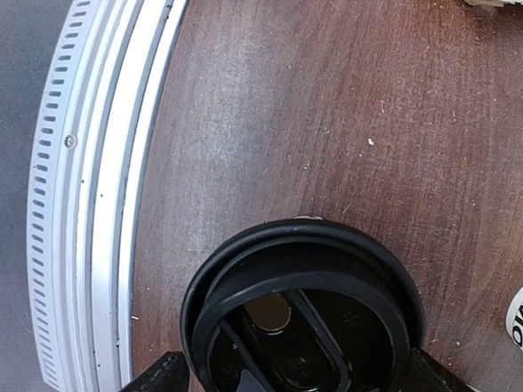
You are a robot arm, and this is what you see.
1. Does the direction the gripper faces take it within 1.2 inches of the black domed lid at (298,324)?
yes
